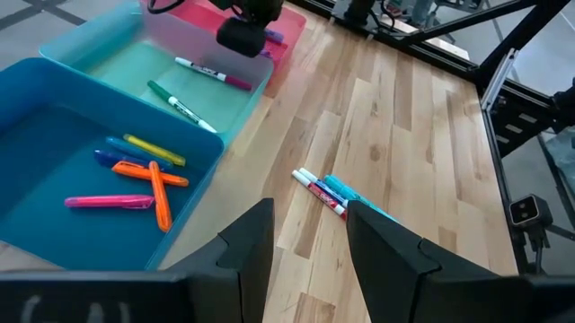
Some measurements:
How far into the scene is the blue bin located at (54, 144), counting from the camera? 35.0 centimetres
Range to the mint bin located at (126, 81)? 43.7 centimetres
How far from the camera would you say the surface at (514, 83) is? 76.3 centimetres
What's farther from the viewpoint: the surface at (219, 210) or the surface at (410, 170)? The surface at (410, 170)
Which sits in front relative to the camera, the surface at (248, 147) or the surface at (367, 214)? The surface at (367, 214)
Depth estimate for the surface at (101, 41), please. 43.2 centimetres
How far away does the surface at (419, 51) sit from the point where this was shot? 74.8 centimetres
